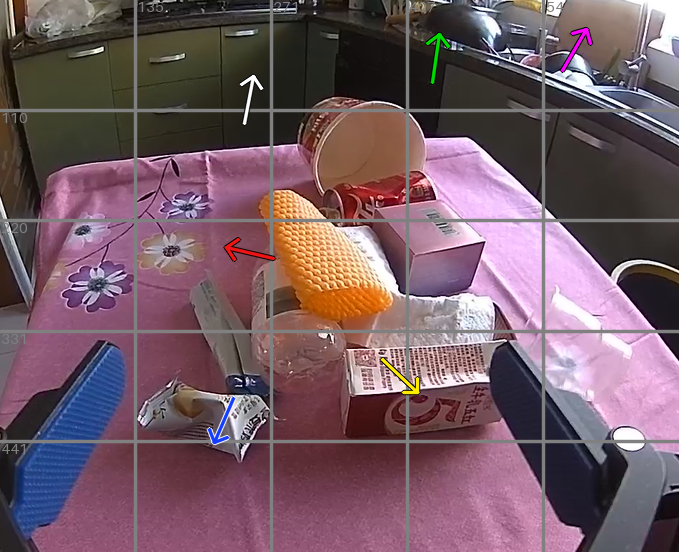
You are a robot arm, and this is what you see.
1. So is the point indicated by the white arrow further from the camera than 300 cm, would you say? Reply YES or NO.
NO
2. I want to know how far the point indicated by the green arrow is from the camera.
115.0 cm
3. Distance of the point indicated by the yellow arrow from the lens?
24.9 cm
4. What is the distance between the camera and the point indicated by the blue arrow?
25.5 cm
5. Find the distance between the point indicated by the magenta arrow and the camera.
108.9 cm
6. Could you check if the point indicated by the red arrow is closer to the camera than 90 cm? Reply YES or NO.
YES
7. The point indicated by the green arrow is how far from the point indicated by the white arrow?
86.5 cm
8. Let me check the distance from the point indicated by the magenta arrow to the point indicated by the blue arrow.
149.5 cm
